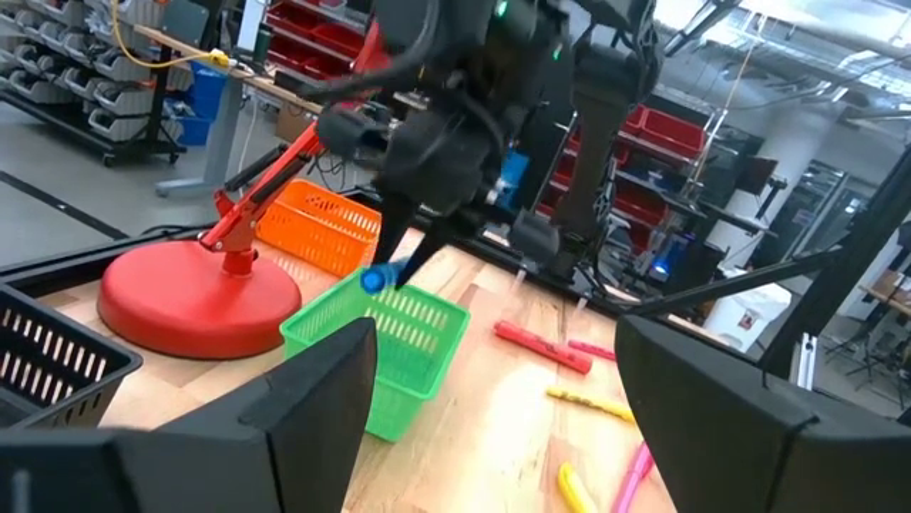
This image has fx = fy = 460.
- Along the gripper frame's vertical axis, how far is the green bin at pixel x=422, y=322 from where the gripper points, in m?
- 0.150 m down
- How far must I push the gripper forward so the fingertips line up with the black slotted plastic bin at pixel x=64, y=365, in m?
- about 0.117 m
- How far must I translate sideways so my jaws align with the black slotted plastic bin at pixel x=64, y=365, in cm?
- 22.6 cm to the left
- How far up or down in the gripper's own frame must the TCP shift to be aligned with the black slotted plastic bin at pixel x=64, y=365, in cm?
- 8.3 cm down
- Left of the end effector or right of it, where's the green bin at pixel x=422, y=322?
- left
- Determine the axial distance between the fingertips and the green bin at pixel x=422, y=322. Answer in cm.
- about 29.7 cm
